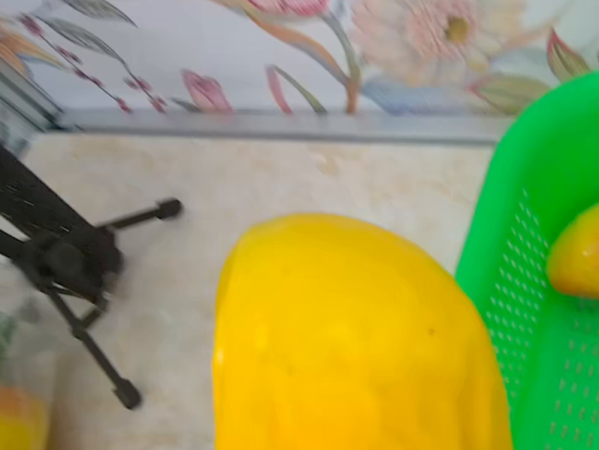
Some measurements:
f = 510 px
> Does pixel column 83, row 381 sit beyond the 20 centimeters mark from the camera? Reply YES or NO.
YES
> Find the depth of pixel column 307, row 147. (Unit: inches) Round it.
about 17 inches
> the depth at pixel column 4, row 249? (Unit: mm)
about 390 millimeters
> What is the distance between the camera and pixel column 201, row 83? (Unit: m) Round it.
about 0.51 meters
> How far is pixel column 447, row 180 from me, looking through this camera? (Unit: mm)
about 362 millimeters
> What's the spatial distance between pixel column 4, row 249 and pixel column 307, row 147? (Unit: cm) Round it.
about 23 centimeters
